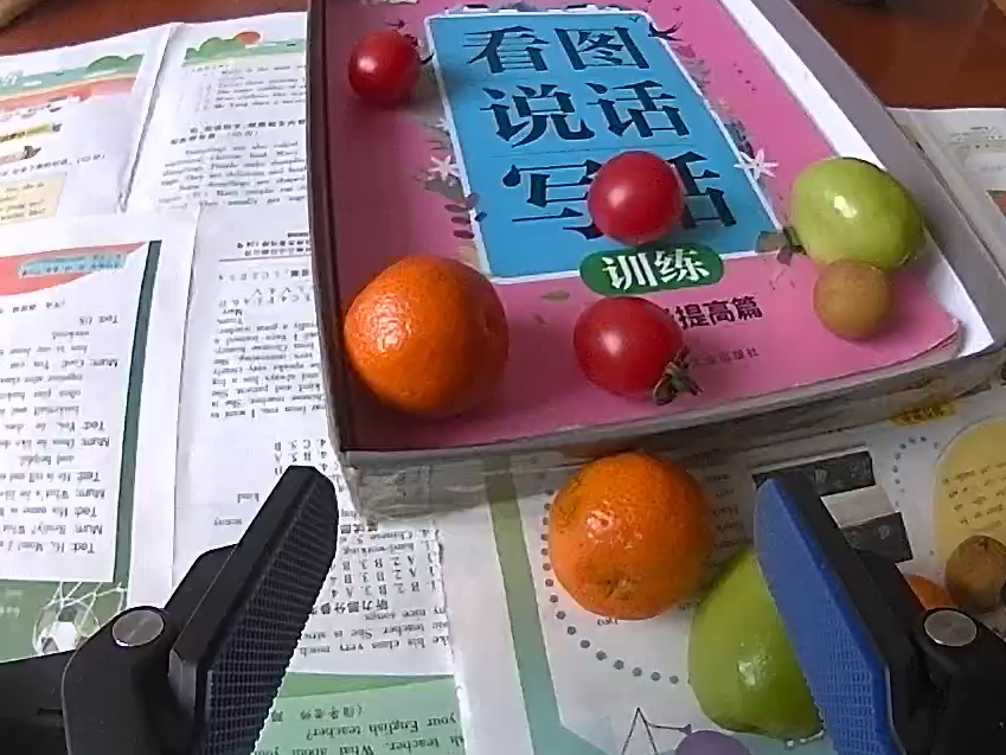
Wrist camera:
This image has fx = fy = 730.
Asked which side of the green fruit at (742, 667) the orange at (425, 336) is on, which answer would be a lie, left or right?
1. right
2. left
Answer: 1. right
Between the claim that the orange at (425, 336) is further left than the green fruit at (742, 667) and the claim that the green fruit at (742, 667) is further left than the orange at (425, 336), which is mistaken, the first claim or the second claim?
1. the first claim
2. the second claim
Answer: 2. the second claim
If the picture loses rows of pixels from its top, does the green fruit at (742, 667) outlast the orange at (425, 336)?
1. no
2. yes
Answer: 2. yes
